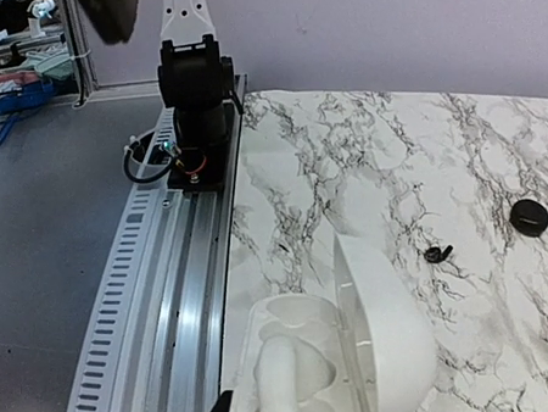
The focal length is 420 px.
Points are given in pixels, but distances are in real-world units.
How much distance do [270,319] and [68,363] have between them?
0.312m

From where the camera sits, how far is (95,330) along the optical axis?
351mm

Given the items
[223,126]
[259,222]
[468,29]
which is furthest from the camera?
[468,29]

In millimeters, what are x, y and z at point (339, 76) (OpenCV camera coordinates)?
(117, -234, 727)

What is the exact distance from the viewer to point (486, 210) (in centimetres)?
44.9

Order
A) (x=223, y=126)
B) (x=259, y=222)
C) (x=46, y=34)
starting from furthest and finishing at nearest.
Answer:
1. (x=46, y=34)
2. (x=223, y=126)
3. (x=259, y=222)

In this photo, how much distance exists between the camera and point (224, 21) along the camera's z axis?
652 millimetres

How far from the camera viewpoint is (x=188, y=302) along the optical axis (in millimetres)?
374

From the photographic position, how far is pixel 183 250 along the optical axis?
42.2cm

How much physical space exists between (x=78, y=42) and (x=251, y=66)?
0.315m

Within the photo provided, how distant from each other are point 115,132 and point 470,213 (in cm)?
50.8

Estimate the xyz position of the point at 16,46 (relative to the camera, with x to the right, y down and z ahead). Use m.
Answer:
(-0.720, -0.434, 0.959)

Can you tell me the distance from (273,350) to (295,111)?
0.567 metres

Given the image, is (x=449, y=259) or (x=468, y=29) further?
(x=468, y=29)

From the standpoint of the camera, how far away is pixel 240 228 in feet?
1.450

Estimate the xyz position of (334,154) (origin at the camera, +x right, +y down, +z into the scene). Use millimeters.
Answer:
(78, -67, 537)

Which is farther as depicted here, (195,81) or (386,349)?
(195,81)

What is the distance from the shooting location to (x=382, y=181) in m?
0.494

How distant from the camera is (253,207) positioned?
46.6cm

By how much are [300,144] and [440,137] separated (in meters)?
0.204

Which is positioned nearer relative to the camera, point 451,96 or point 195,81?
point 195,81

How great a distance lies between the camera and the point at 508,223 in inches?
16.93

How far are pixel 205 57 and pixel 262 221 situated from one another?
0.630ft
